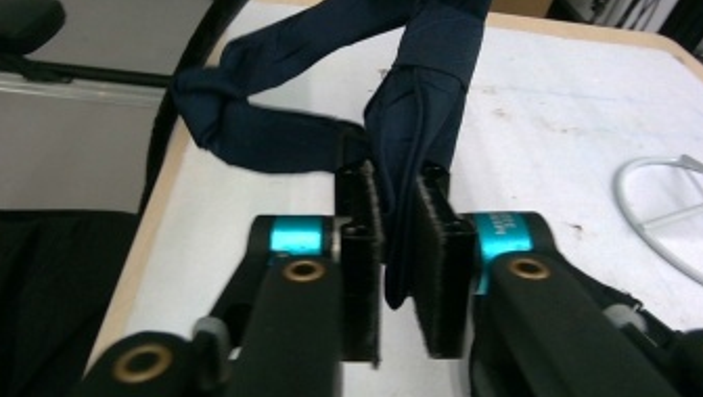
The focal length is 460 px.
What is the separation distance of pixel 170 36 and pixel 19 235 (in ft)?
4.62

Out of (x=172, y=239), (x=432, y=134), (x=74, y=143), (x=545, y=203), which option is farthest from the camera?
(x=74, y=143)

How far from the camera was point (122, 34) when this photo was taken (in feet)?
5.01

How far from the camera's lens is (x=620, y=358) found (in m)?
0.05

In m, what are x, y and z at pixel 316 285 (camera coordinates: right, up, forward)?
(-0.005, -0.012, 0.063)

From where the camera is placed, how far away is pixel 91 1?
166.6 centimetres

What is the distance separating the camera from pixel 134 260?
23.4 cm

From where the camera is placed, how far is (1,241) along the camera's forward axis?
0.34m

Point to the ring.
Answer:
(693, 235)

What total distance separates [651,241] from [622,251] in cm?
2.4

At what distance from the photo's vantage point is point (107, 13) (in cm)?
161.6

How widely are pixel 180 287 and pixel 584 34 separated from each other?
0.54 metres

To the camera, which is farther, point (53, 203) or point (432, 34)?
point (53, 203)

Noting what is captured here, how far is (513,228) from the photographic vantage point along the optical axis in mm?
81

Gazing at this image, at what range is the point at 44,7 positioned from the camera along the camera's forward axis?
1.166 ft

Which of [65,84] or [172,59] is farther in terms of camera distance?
[172,59]

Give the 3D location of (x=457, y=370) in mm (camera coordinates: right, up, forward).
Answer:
(49, -81, 217)

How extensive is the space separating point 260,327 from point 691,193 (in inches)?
15.61

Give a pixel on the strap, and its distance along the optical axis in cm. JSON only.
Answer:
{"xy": [421, 47], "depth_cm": 9.9}
